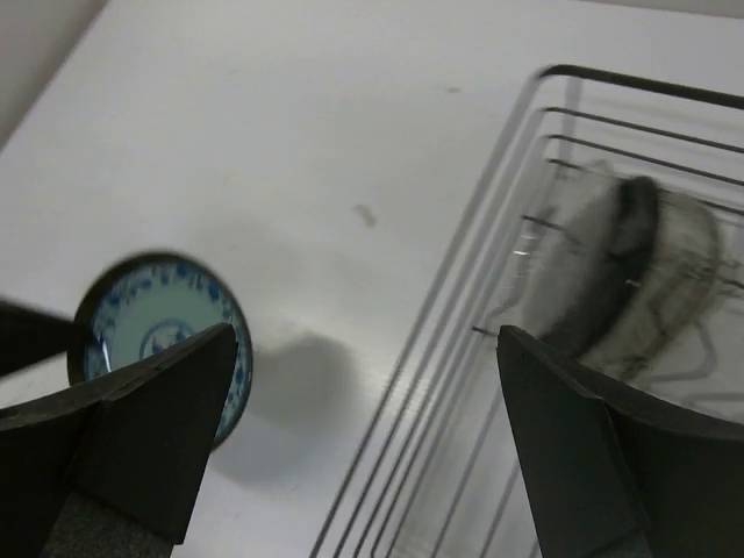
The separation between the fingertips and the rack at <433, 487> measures 266 millimetres.
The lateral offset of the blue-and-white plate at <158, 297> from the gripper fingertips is 157 millimetres to the left.
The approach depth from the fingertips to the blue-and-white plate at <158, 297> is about 118 millimetres.
